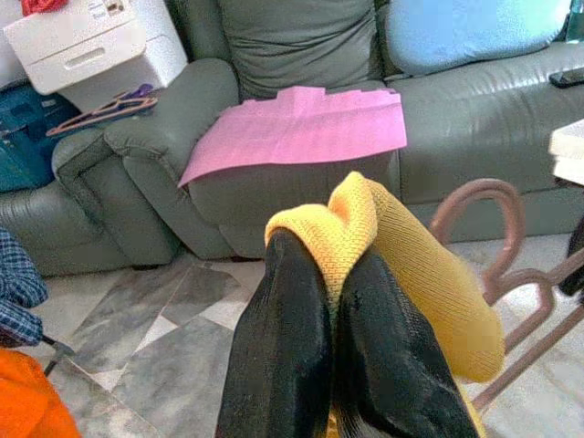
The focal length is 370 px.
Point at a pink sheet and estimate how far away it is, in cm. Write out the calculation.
Pixel: (303, 127)
Opposite edges: (198, 142), (401, 111)
Apparent size = √((401 − 198)² + (142 − 111)²) = 205 px
Real size ≈ 57.2 cm
Depth = focal length × real size ÷ apparent size = 370 × 57.2 ÷ 205 = 103.2 cm
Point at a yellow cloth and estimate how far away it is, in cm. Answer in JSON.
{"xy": [361, 218], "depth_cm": 8.2}
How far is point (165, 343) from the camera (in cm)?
111.4
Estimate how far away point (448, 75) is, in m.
1.030
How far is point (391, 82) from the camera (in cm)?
113.1
